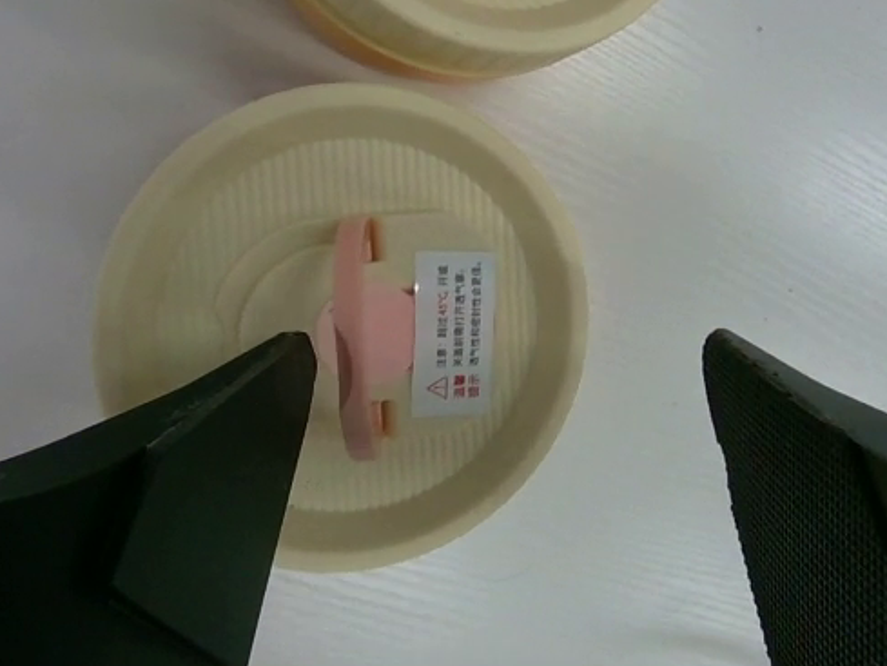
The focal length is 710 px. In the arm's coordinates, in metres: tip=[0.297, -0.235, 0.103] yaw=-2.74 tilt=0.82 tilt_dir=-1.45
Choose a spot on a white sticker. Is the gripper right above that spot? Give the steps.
White sticker: at (454, 280)
Going straight down, the gripper lands at: (474, 329)
Offset right in the picture ≈ -0.005 m
Offset up in the picture ≈ 0.012 m
Picture right, in the arm's axes = (cos(yaw), sin(yaw)) = (cos(-2.74), sin(-2.74)) = (-0.920, -0.391)
Picture up, in the arm's axes = (-sin(yaw), cos(yaw)) = (0.391, -0.920)
Move = offset right * picture right + offset up * picture up = -0.005 * (-0.920, -0.391) + 0.012 * (0.391, -0.920) = (0.009, -0.009) m
Goal = tip + move = (0.297, -0.235) + (0.009, -0.009) = (0.306, -0.244) m
Length of the move = sqrt(0.009^2 + (-0.009)^2) = 0.013 m
Lined up (within 0.02 m)? 0.013 < 0.02, so yes
